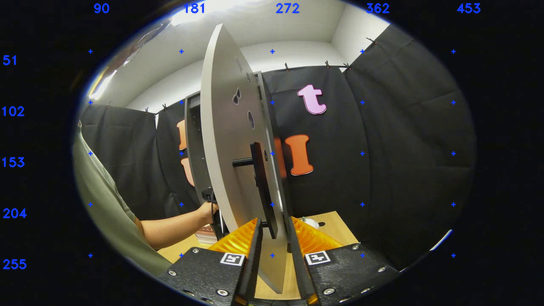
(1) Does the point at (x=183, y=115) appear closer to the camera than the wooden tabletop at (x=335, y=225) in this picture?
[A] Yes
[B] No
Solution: B
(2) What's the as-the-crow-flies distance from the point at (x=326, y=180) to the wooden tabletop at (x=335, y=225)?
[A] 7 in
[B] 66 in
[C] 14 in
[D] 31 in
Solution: C
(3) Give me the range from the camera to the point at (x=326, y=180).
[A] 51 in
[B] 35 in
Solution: B
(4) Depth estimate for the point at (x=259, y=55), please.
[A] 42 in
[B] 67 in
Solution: A
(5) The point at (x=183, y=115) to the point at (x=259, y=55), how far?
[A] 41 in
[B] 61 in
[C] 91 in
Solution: A
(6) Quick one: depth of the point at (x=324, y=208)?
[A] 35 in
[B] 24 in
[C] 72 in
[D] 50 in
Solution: A
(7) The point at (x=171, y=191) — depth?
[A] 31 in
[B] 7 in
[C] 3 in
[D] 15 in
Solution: A
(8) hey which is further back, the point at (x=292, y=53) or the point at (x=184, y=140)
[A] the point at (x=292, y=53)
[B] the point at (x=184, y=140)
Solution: A
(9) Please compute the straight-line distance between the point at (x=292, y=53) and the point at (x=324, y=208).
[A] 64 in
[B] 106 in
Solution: A
